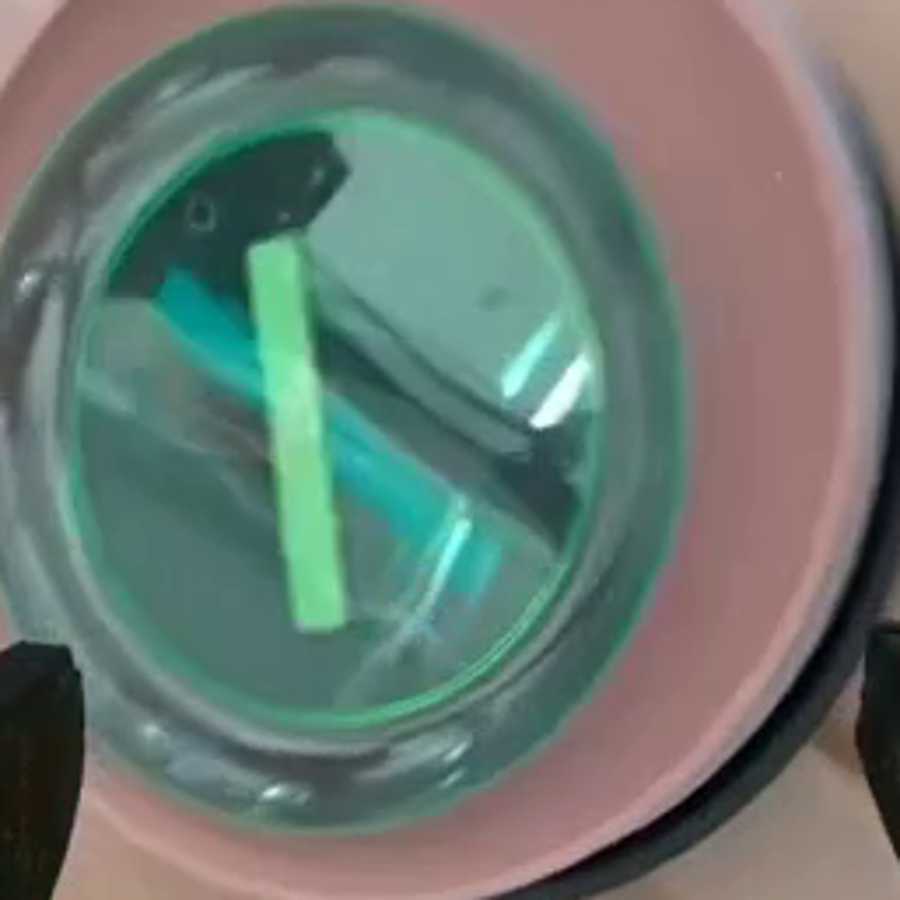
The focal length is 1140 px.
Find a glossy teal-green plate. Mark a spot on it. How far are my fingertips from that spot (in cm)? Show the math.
Where the fingertips would meet: at (491, 669), depth ≈ 10.9 cm
Glossy teal-green plate: at (316, 393), depth ≈ 22.3 cm
Ahead = object depth - fingertip depth = 22.3 - 10.9 = 11.4 cm
Right of the fingertips ≈ -2.3 cm
Down from the fingertips ≈ -3.4 cm
Total distance = √(ahead² + right² + down²) = √(11.4² + (-2.3)² + (-3.4)²) = 12.1 cm
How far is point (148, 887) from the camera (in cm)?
28.4
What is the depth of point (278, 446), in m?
0.227
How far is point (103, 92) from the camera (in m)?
0.235
